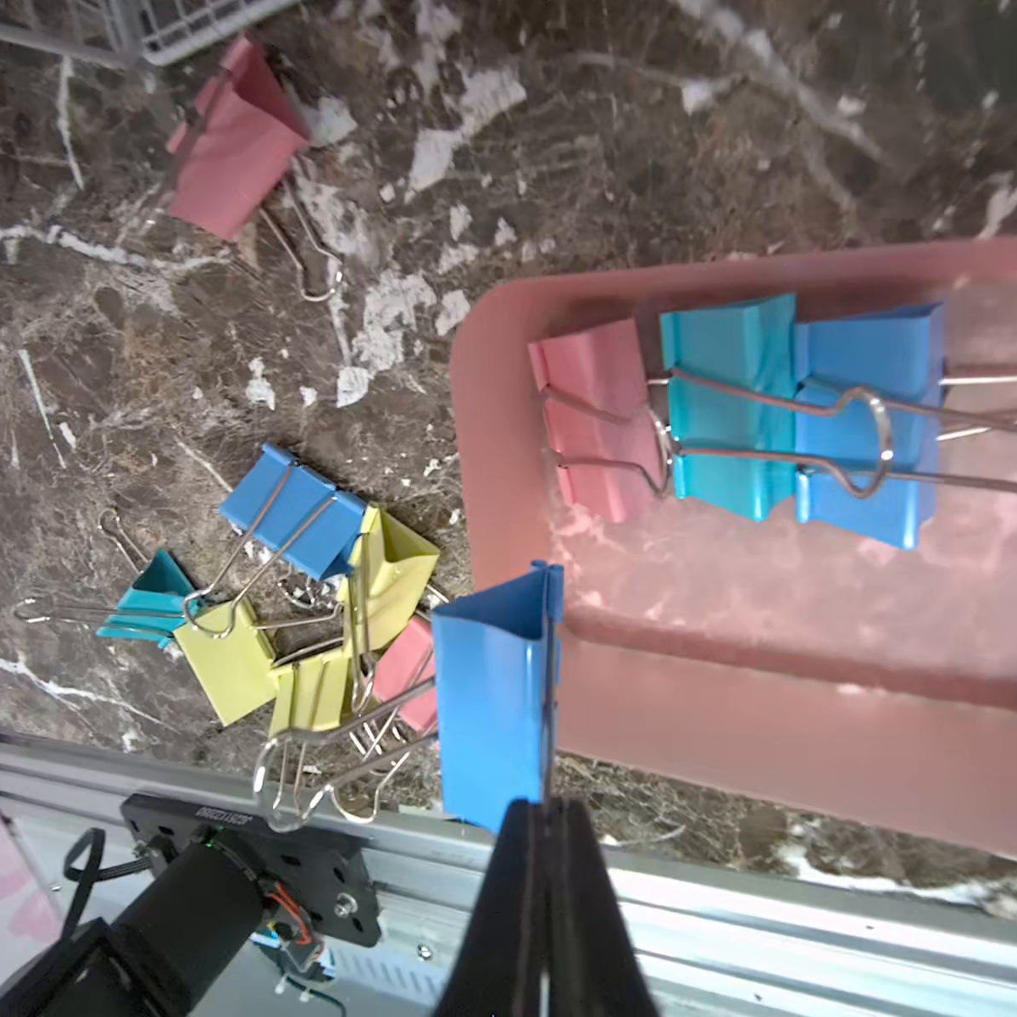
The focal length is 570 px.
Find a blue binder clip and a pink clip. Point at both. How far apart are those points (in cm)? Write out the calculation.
Blue binder clip: at (883, 351), depth ≈ 13.0 cm
Pink clip: at (251, 125), depth ≈ 16.9 cm
Gap across the image ≈ 18.0 cm
Depth gap = 16.9 − 13.0 = 3.9 cm
Straight-line distance = √(gap across the image² + depth gap²) = √(18.0² + 3.9²) = 18.4 cm
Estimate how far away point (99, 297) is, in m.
0.241
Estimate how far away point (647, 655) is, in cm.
20.3
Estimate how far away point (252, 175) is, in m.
0.181
